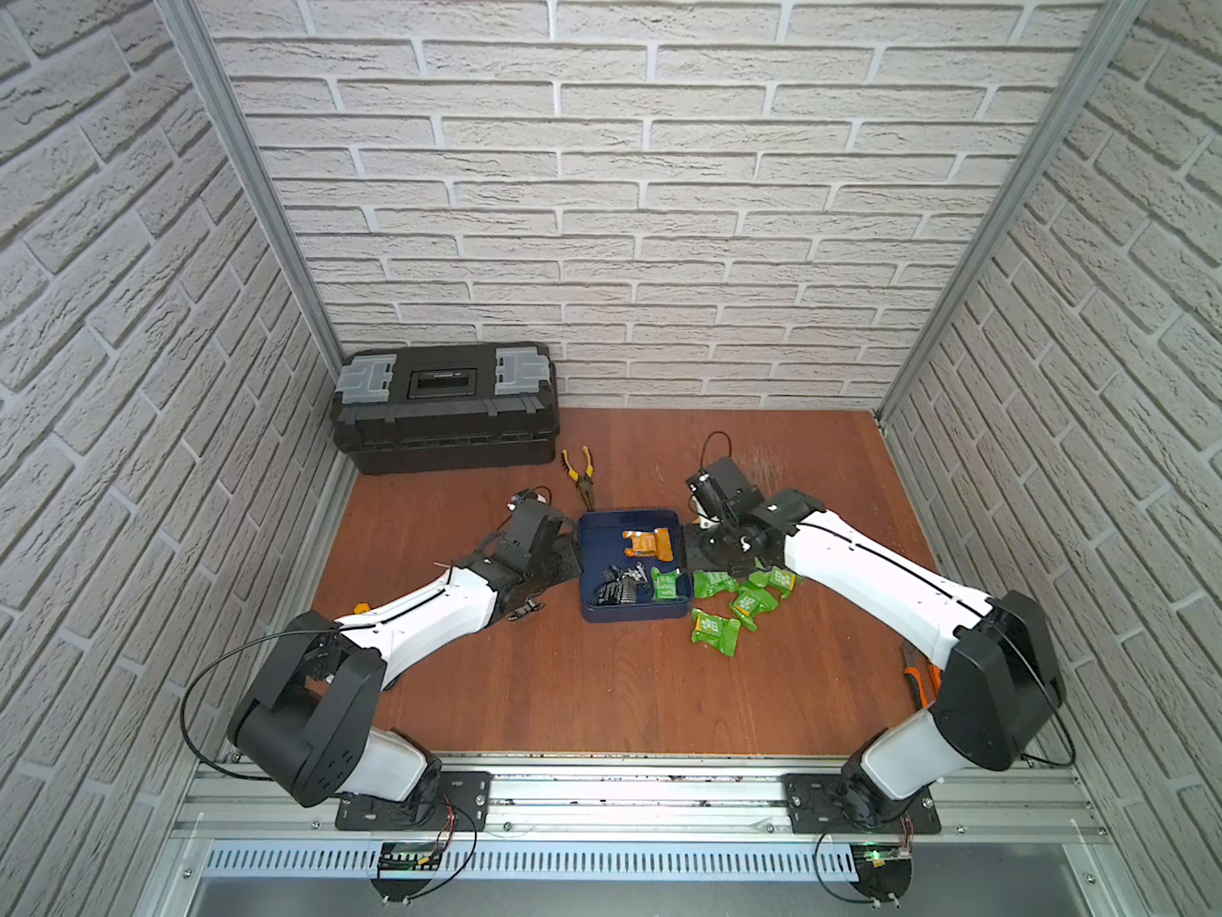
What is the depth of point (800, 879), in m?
0.710
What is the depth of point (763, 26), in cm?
72.8
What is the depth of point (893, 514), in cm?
106.7
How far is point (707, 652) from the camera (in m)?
0.899
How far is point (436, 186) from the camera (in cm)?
89.2
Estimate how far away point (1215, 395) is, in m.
0.597
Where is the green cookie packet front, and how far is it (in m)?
(749, 602), 0.927 m
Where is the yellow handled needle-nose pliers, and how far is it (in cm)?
(585, 481), 110.3 cm
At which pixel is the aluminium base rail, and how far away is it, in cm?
(556, 840), 73.3 cm
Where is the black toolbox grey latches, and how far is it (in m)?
(459, 405), 0.999 m
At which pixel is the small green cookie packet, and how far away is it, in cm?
(666, 584), 94.2 cm
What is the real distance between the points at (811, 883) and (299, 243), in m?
1.241
